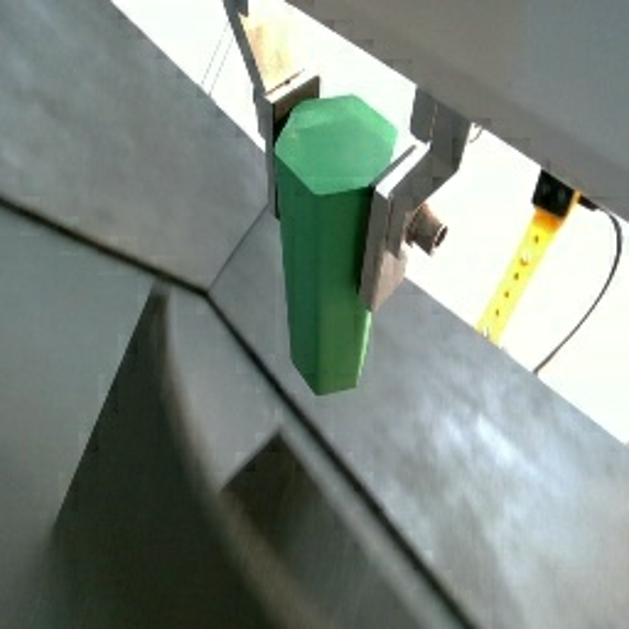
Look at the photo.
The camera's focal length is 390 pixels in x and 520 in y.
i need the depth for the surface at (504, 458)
About 32.2 cm.
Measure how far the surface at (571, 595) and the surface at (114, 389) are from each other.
About 30.6 cm.
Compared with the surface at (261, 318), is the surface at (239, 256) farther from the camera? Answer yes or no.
Yes.
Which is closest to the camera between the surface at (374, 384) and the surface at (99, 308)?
The surface at (99, 308).
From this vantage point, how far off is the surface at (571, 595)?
About 26.1 cm.
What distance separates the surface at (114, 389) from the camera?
About 13.1 cm.
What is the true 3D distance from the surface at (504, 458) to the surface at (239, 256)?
About 34.6 cm.
